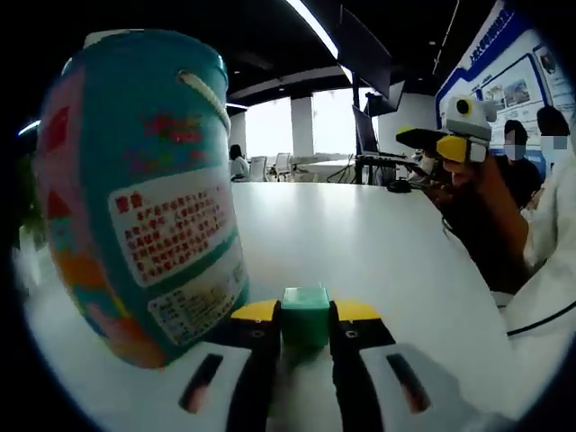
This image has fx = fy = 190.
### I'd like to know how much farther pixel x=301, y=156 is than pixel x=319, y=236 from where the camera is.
The gap is 453.1cm.

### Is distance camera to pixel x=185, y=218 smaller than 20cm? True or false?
true

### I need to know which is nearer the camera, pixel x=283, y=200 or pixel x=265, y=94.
Pixel x=283, y=200 is nearer the lens.

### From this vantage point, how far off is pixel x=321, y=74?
I'd estimate 327.1cm.

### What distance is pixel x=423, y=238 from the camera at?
The depth is 25.2cm.

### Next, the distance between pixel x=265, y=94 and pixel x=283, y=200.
They're about 527.1cm apart.

